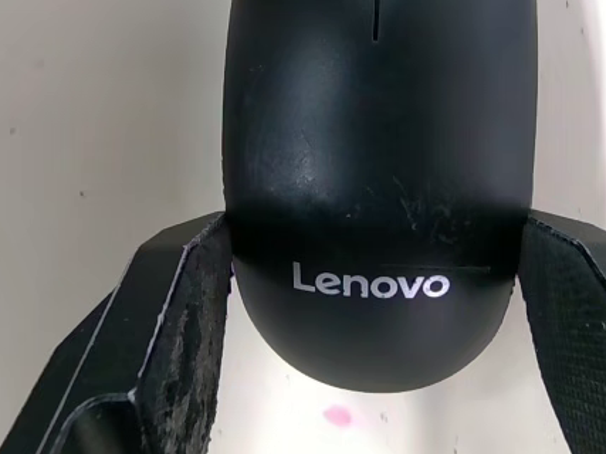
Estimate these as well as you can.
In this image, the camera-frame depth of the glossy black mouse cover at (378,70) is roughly 9.0 centimeters.
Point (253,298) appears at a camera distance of 10.5 centimeters.
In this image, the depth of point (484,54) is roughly 9.2 centimeters.
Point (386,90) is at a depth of 8.9 centimeters.
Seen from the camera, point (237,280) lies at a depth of 10.9 centimeters.
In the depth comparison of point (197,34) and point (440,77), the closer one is point (440,77).
